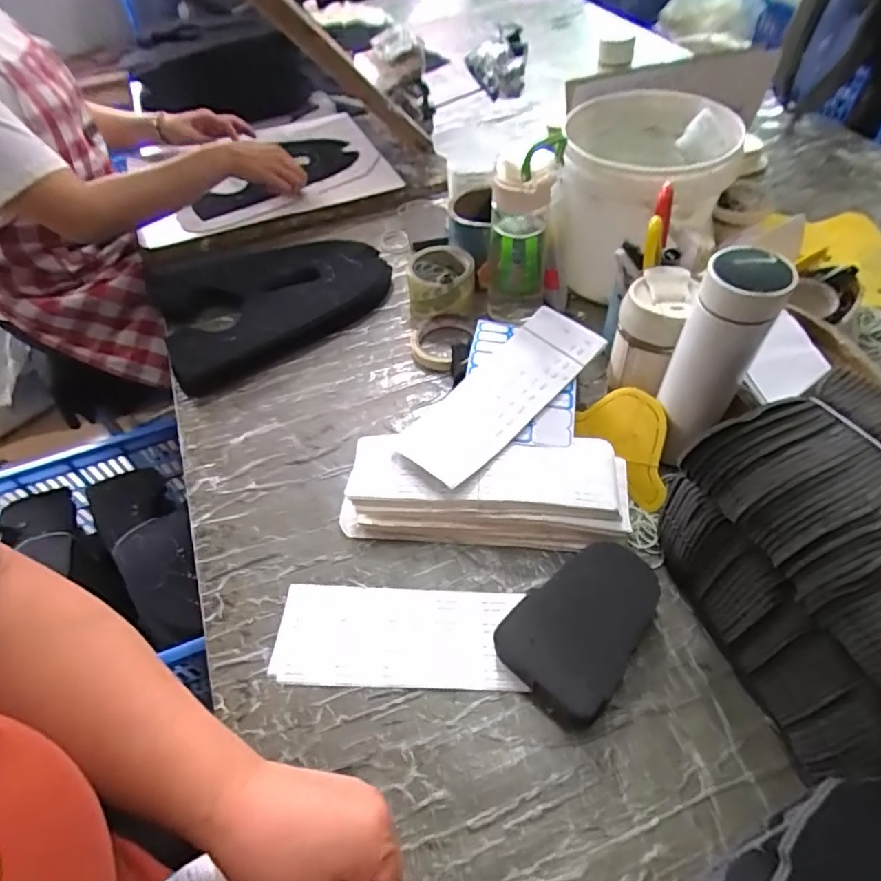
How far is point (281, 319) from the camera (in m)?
0.769
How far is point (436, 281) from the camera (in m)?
0.733
